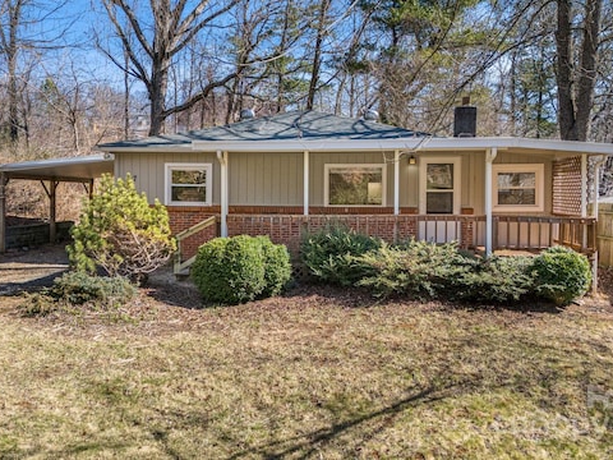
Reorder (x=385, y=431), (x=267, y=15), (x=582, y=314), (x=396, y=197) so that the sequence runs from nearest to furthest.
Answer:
(x=385, y=431), (x=582, y=314), (x=396, y=197), (x=267, y=15)

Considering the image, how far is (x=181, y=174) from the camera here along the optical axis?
37.5ft

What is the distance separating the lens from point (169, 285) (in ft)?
29.0

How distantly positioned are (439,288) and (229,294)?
336cm

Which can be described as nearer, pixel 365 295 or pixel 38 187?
pixel 365 295

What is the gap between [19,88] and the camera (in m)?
17.9

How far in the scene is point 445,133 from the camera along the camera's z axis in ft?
58.2

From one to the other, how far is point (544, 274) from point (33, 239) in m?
14.3

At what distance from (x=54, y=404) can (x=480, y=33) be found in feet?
38.8

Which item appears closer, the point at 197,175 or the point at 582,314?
the point at 582,314

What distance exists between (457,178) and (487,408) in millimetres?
7655

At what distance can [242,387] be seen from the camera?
4.54 metres

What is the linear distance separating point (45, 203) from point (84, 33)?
629cm

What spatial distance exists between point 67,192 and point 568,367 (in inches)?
695

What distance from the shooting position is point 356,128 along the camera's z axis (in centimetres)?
1178

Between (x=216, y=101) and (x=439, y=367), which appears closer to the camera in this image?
(x=439, y=367)

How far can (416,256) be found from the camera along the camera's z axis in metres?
7.93

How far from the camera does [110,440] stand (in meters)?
3.64

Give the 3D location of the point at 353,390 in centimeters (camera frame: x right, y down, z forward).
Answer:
(43, 147, 447)

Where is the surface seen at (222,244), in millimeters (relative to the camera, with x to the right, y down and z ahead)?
(-1329, 233, 7761)

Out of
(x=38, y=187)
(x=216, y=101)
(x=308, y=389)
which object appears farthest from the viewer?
(x=216, y=101)

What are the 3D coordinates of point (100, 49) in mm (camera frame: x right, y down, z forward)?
(-7327, -6421, 17386)

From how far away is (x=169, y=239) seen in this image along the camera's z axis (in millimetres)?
9404
